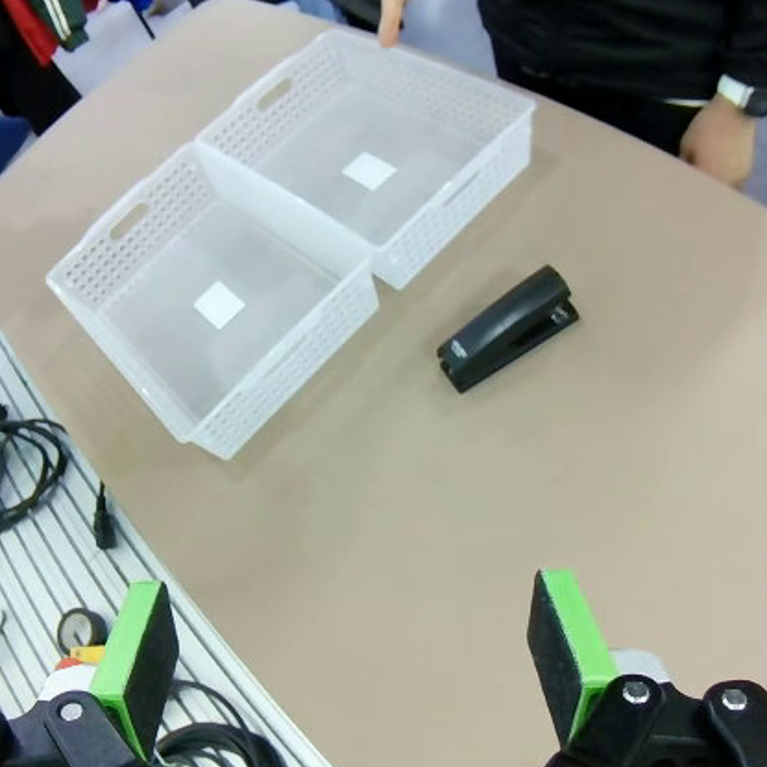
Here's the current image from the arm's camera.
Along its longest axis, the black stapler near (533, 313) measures 4.6 inches.
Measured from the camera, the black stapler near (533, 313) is 19.4 inches away.
